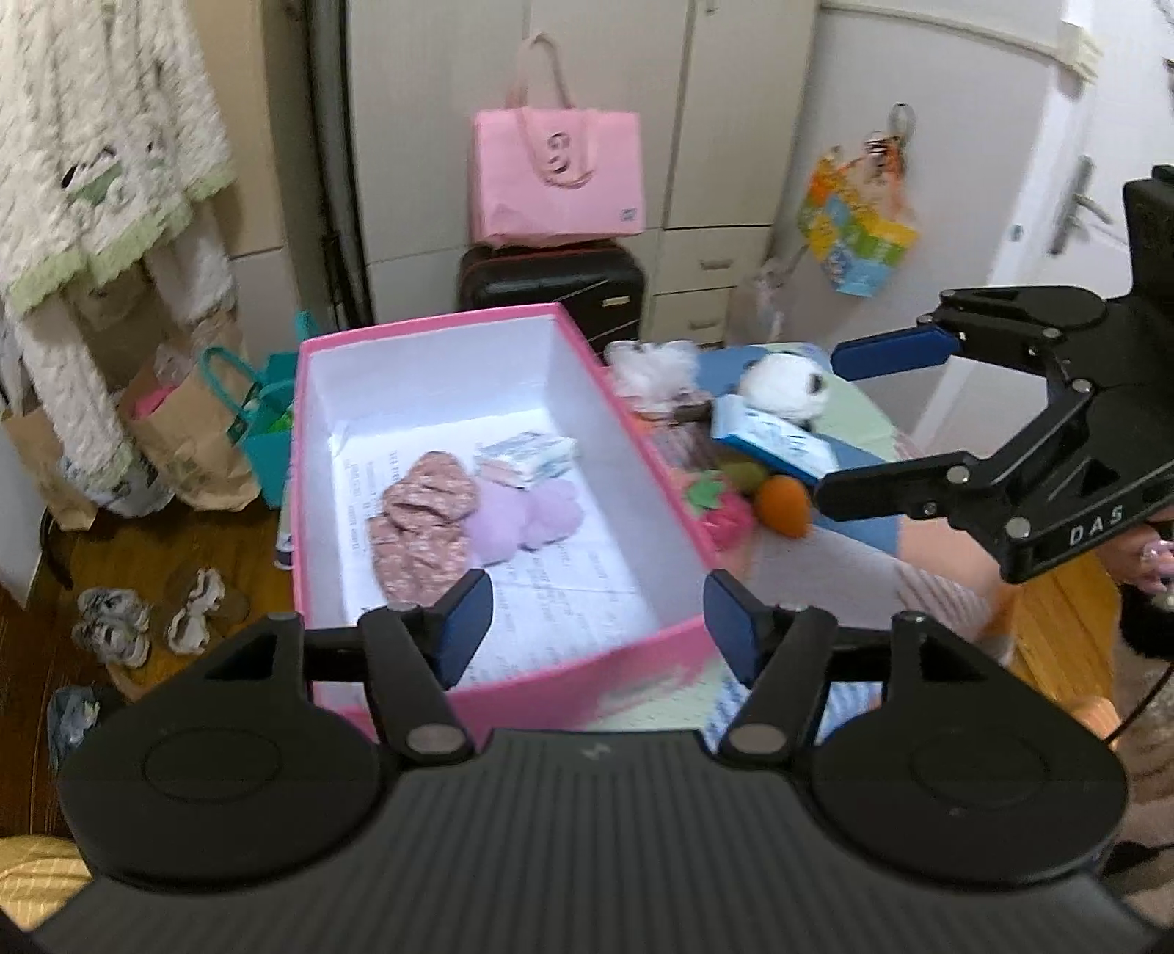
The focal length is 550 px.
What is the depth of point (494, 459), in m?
0.381
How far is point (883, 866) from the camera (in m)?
0.038
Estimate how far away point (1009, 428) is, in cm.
110.9
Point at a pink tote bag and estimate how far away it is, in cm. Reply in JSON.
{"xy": [556, 177], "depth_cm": 92.6}
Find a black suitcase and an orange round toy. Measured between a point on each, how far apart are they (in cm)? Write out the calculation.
Black suitcase: pixel (593, 279), depth: about 99.7 cm
Orange round toy: pixel (780, 501), depth: about 40.8 cm
Gap in the image plane: about 39.0 cm
Depth gap = 99.7 - 40.8 = 58.9 cm
Total distance = sqrt(gap in the image plane^2 + depth gap^2) = sqrt(39.0^2 + 58.9^2) = 70.6 cm
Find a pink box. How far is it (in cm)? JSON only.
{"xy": [596, 627], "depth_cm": 34.6}
